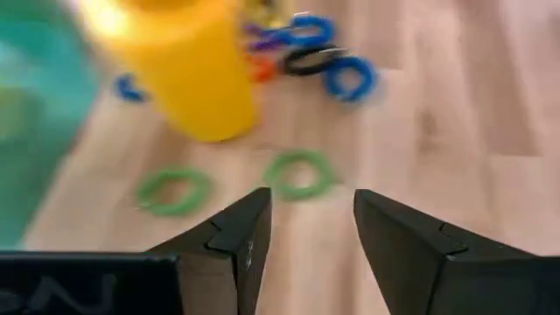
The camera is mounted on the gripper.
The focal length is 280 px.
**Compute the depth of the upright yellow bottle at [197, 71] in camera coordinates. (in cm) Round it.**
Its depth is about 19 centimetres.

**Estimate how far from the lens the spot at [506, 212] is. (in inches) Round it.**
Maybe 9 inches.

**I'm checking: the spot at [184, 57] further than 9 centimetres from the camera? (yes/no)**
yes

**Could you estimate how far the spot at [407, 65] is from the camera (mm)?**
319 millimetres.

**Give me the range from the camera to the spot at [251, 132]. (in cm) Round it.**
It's 29 centimetres away.

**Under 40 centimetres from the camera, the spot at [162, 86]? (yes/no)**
yes

